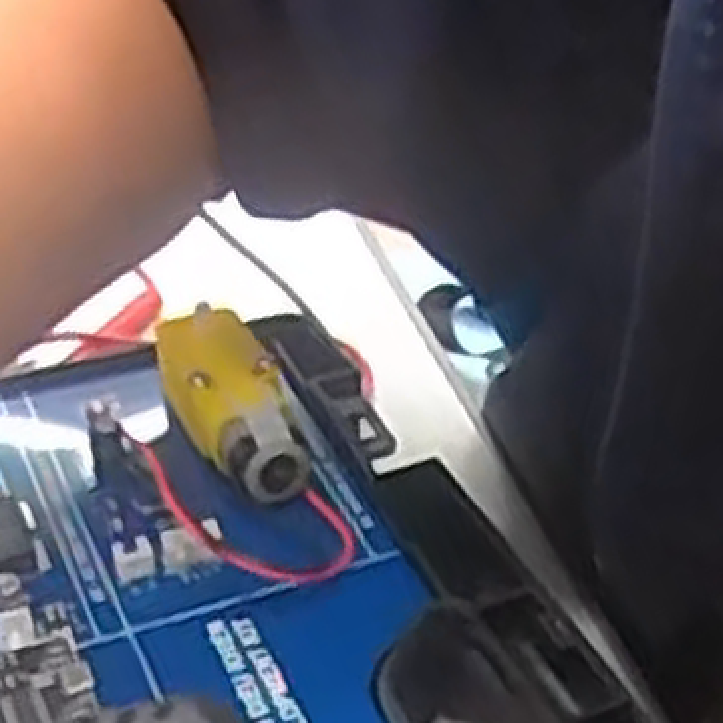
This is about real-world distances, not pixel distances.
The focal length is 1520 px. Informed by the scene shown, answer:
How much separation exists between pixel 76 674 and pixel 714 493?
0.419 ft

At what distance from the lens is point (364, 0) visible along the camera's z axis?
286mm

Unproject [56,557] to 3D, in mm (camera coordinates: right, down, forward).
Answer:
(-69, 45, 351)

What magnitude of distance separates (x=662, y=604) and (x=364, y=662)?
0.213ft

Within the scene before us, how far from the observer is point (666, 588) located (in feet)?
1.025

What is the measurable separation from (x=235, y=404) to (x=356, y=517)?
0.128ft

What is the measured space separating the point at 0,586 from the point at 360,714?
8.6 cm

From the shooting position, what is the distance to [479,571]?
1.151 feet

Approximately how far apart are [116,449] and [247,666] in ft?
0.251

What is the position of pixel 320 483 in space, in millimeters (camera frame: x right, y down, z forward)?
(-10, 30, 366)

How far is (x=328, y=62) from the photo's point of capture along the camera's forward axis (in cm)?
29.4

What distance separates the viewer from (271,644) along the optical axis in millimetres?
327

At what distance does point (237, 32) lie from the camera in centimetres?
30.6

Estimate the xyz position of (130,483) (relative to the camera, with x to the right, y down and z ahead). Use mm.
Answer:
(-55, 29, 367)

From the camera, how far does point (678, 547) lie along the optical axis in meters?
0.298

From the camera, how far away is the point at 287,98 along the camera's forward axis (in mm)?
307

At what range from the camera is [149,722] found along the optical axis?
263 mm
